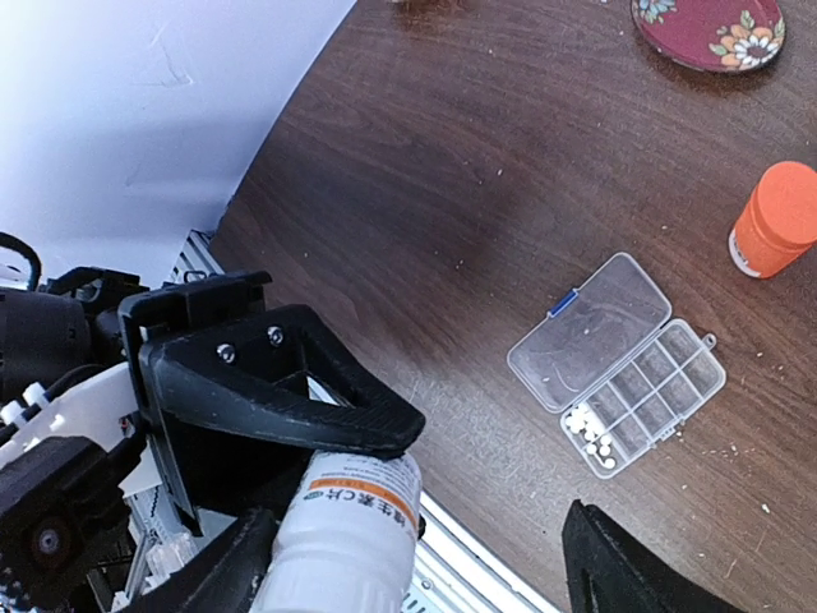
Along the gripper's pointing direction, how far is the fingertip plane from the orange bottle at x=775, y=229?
12.4 centimeters
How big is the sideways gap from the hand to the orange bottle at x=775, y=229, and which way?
right 20.4 centimeters
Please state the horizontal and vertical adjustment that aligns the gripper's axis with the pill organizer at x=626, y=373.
right 16.2 centimeters; down 8.6 centimeters
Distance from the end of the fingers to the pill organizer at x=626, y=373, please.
26.9 centimeters
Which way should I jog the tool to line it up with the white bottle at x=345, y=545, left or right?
left
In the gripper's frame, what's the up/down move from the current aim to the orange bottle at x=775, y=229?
up 5.1 centimeters
